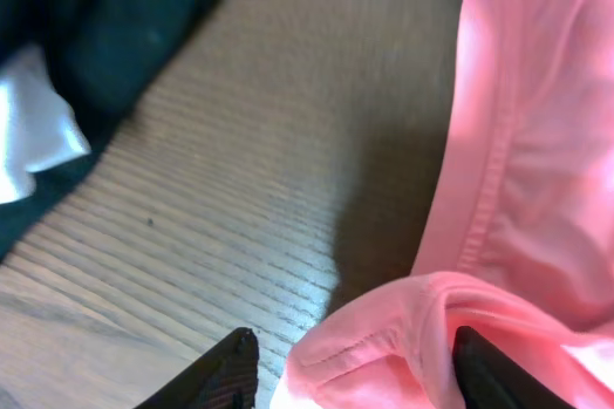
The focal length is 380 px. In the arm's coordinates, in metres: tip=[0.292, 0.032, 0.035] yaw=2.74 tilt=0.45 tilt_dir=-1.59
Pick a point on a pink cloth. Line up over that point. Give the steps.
Pink cloth: at (572, 232)
Going straight down, the gripper lands at: (355, 323)
Offset right in the image ≈ 0.069 m
Offset up in the image ≈ 0.026 m
Image right, in the arm's axes = (cos(yaw), sin(yaw)) = (cos(2.74), sin(2.74)) = (-0.920, 0.391)
Image up, in the arm's axes = (-sin(yaw), cos(yaw)) = (-0.391, -0.920)
Move = offset right × image right + offset up × image up = 0.069 × (-0.920, 0.391) + 0.026 × (-0.391, -0.920) = (-0.074, 0.003) m
New position = tip + move = (0.292, 0.032) + (-0.074, 0.003) = (0.218, 0.035) m
Length of the move = √((-0.074)² + 0.003²) = 0.074 m
Lined up already (within 0.02 m)? 0.074 ≥ 0.02, so no
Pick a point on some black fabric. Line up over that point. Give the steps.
Black fabric: at (111, 40)
Going straight down, the gripper lands at: (355, 323)
Offset right in the image ≈ -0.085 m
Offset up in the image ≈ 0.089 m
Image right, in the arm's axes = (cos(yaw), sin(yaw)) = (cos(2.74), sin(2.74)) = (-0.920, 0.391)
Image up, in the arm's axes = (-sin(yaw), cos(yaw)) = (-0.391, -0.920)
Move = offset right × image right + offset up × image up = -0.085 × (-0.920, 0.391) + 0.089 × (-0.391, -0.920) = (0.043, -0.115) m
New position = tip + move = (0.292, 0.032) + (0.043, -0.115) = (0.335, -0.083) m
Length of the move = √(0.043² + (-0.115)²) = 0.123 m
Lined up already (within 0.02 m)? 0.123 ≥ 0.02, so no
